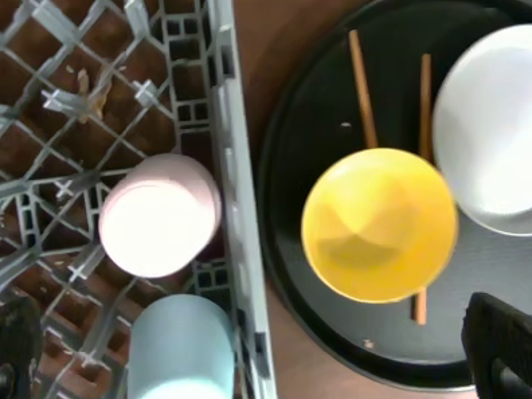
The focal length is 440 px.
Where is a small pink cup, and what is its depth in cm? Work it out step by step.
Location: (159, 215)
Endpoints: (123, 179), (198, 254)
Span in pixels = √((198 − 123)² + (254 − 179)²) = 106 px
Actual span ≈ 6.0 cm
Distance = focal length × actual span ÷ span in pixels = 440 × 6.0 ÷ 106 = 24.9 cm
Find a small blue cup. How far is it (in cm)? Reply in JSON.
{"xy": [182, 345], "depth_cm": 26.1}
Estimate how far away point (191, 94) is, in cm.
34.7
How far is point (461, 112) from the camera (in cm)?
38.9
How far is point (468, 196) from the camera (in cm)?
39.0
